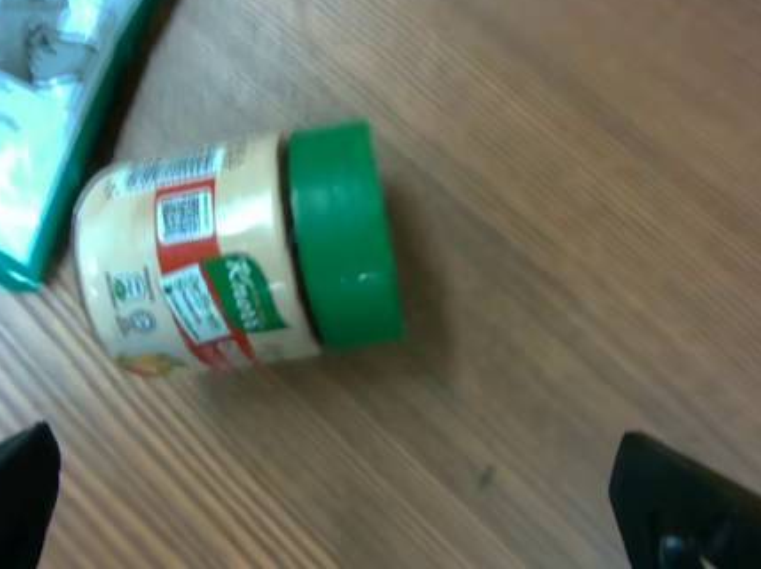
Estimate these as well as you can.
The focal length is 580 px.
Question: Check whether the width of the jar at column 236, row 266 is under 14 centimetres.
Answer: yes

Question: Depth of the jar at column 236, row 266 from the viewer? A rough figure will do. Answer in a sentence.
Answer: In camera coordinates, the jar at column 236, row 266 has a depth of 15 centimetres.

